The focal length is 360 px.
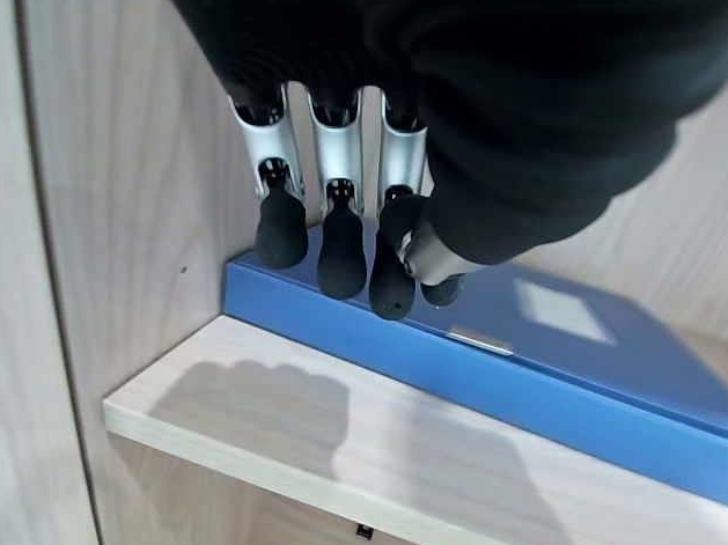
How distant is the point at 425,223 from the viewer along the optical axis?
0.084m

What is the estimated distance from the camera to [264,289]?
0.203 metres

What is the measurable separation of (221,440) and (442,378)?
0.109 metres

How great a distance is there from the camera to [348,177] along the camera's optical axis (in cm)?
13.5

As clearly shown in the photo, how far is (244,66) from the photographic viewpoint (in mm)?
77

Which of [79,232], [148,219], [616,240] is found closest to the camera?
[79,232]

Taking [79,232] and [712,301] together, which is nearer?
[79,232]

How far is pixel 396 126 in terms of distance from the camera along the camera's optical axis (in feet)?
0.383

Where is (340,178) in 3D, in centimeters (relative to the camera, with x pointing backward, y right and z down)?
(-13.4, -0.8, -3.4)

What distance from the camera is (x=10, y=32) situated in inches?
3.37

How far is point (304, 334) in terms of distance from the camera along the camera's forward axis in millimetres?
203

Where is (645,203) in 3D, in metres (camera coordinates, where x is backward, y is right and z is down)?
(-0.326, 0.256, -0.063)

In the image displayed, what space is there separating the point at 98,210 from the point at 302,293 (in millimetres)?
96

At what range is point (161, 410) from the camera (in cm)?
14.6

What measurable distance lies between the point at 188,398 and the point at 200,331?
4.7 cm

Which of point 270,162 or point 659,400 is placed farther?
point 659,400

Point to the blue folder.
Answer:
(596,365)

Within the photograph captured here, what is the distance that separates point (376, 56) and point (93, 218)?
0.365ft
